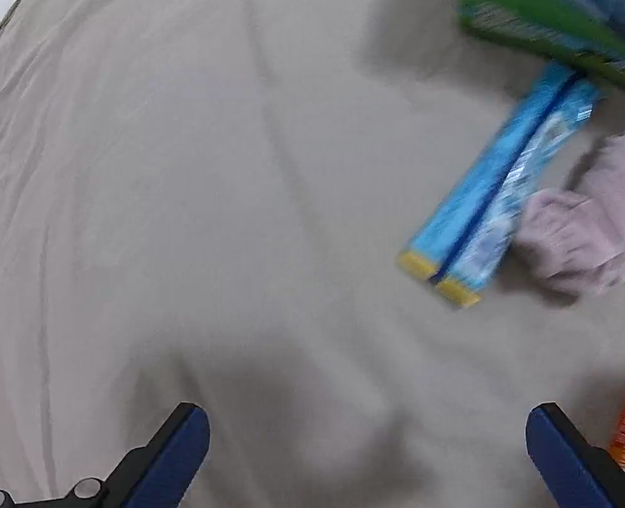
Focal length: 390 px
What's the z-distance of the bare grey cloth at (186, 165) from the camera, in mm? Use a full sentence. The distance between the lens and the bare grey cloth at (186, 165) is 221 millimeters.
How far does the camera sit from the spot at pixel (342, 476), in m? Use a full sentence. The spot at pixel (342, 476) is at a depth of 0.176 meters.
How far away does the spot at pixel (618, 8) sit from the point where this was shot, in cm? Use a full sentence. In camera coordinates, the spot at pixel (618, 8) has a depth of 12.0 centimeters.
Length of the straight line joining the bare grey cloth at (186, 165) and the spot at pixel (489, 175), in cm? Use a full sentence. As the crow flies, the bare grey cloth at (186, 165) to the spot at pixel (489, 175) is 16.8 centimeters.
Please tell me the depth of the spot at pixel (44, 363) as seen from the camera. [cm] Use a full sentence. From the viewpoint of this photo, the spot at pixel (44, 363) is 23.4 centimeters away.
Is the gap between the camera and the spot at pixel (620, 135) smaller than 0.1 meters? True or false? false
